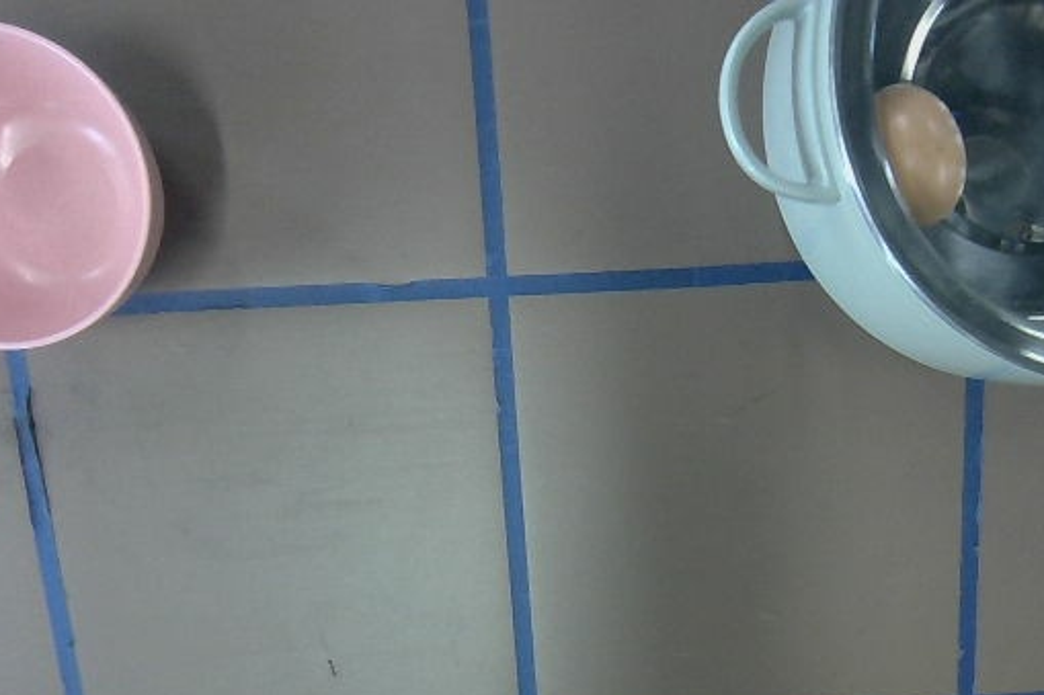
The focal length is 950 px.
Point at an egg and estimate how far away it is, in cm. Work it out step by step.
Location: (917, 128)
Endpoints: (905, 83), (946, 216)
Span in the image = sqrt((946 - 905)^2 + (216 - 83)^2) = 139 px
True span ≈ 5.8 cm
Depth = focal length * true span / span in the image = 950 * 5.8 / 139 = 39.6 cm
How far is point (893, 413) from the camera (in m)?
0.49
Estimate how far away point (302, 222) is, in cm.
45.8
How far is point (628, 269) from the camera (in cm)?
46.8
